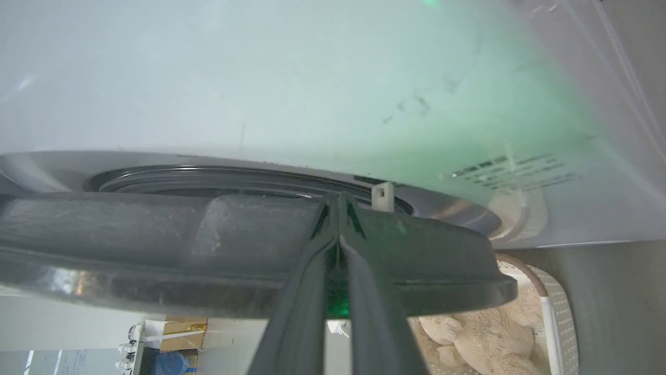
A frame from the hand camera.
please estimate depth for point (528,320)
1) 196 millimeters 2) 403 millimeters
-> 2)
point (527,310) further than 200 millimeters from cam
1) Yes 2) No
-> 1)
Can you tell how far point (552,314) is from the camera?
1) 65 millimeters 2) 310 millimeters 3) 30 millimeters 4) 142 millimeters
-> 2)
How far away does point (523,334) sit from the point where this was shot?
1) 712 millimeters 2) 407 millimeters
-> 2)
I need to know which is nearer the camera, point (461,358) or point (616,253).
1) point (616,253) 2) point (461,358)
-> 1)
Point (587,335): less than 800 millimeters from camera?
1) Yes 2) No
-> 1)
Straight-line distance, point (552,314) to point (523,334)?
1) 187 millimeters 2) 132 millimeters 3) 265 millimeters
-> 2)
